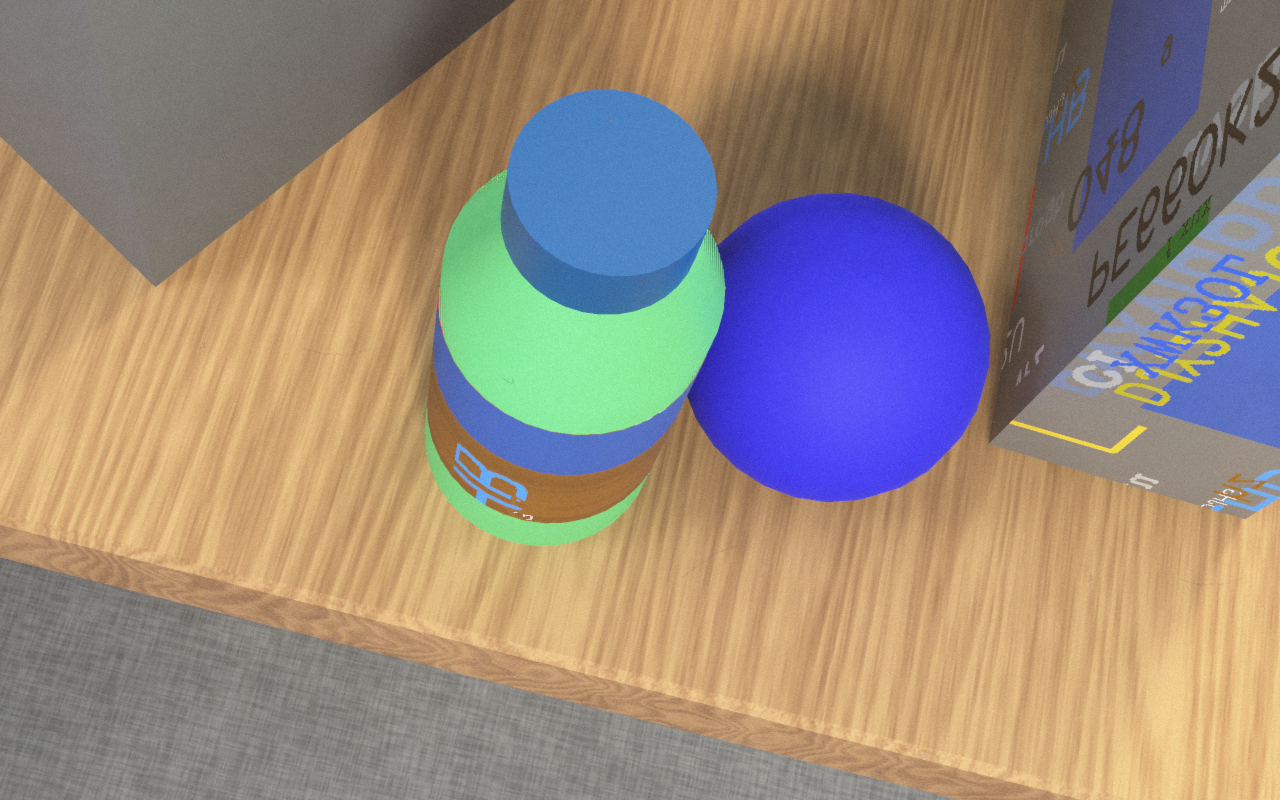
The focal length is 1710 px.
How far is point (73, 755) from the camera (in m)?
0.921
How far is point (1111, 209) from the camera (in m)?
0.313
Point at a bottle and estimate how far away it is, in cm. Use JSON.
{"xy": [573, 318], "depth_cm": 25.0}
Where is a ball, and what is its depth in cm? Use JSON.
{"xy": [841, 348], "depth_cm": 29.3}
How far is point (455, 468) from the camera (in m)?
0.311
